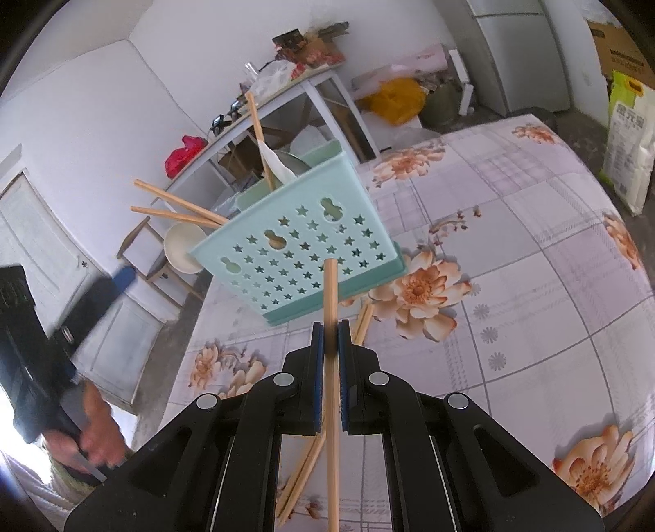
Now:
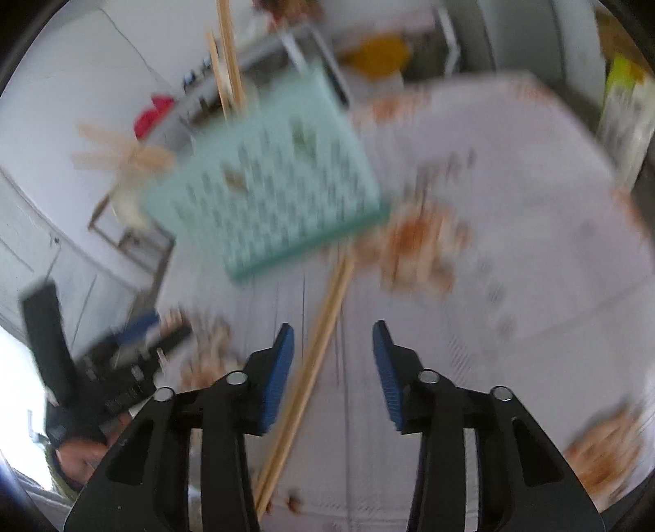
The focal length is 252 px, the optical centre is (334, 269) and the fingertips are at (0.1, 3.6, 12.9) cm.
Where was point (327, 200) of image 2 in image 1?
[351, 257]
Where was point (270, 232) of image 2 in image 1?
[304, 282]
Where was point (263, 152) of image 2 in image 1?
[299, 217]
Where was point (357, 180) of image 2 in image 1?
[376, 242]
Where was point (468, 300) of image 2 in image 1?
[467, 339]
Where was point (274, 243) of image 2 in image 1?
[307, 291]
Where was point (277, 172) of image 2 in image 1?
[310, 232]
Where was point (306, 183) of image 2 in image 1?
[334, 242]
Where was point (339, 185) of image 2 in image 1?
[361, 245]
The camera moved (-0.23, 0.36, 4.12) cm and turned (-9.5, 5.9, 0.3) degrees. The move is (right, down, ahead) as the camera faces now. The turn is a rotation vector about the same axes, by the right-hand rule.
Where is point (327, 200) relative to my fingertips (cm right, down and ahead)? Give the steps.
Same point in image 1: (351, 257)
Lens distortion: too large to triangulate
Estimated depth ~ 19.5 cm
Right of the camera = (x - centre x) * depth / focal length = (327 - 334) * 19.5 / 252 = -0.5 cm
Down from the camera = (y - centre y) * depth / focal length = (200 - 269) * 19.5 / 252 = -5.3 cm
Offset = (right, down, depth) - fingertips = (-0.5, -5.3, 19.5) - (0.1, 3.6, 12.9) = (-0.6, -8.9, 6.6) cm
If I closed now, would that point be between the fingertips? no
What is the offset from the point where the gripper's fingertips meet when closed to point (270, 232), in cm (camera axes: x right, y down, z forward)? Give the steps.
Same point in image 1: (304, 282)
Lens distortion: small
With the camera's turn undone = (304, 282) rotated by (9.5, -5.9, -0.3) degrees = (277, 240)
Parallax in y = 240 - 232 = 8 px, too small to triangulate
Estimated depth ~ 21.4 cm
Right of the camera ~ -5.6 cm
Down from the camera ~ -3.2 cm
Offset = (right, down, depth) - fingertips = (-5.6, -3.2, 21.4) - (0.1, 3.6, 12.9) = (-5.7, -6.8, 8.5) cm
If I closed now, would that point be between the fingertips? no
